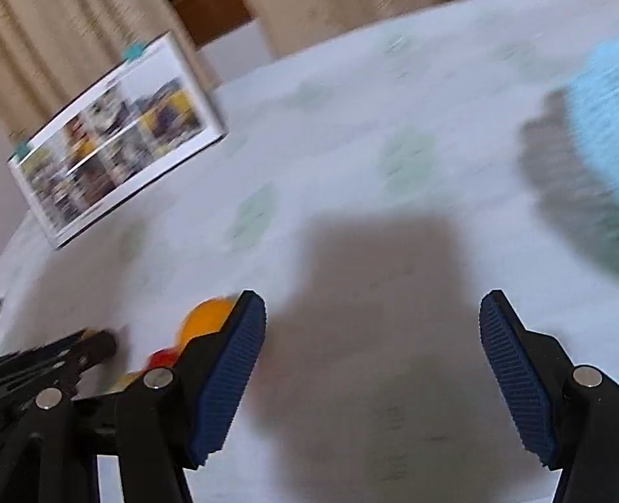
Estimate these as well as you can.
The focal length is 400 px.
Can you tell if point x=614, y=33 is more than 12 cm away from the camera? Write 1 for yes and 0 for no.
1

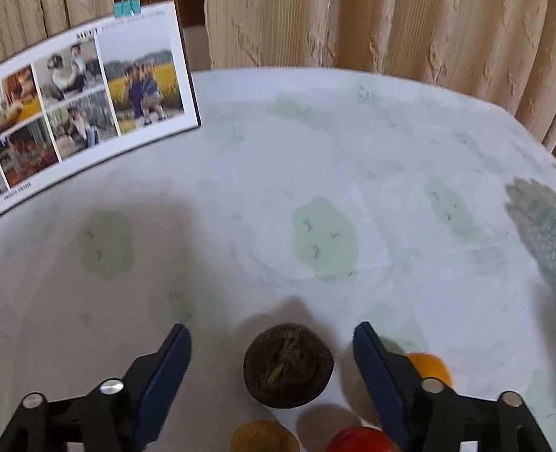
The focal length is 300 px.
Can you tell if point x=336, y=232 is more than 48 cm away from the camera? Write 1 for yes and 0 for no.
0

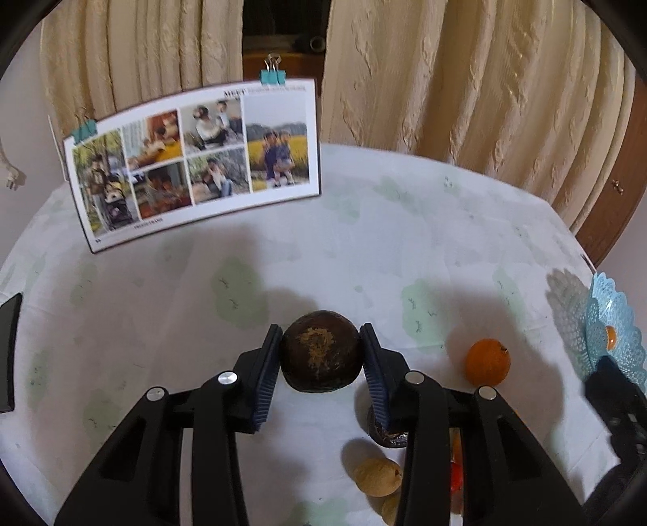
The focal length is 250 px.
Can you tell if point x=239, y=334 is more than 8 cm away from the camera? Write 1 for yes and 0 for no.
1

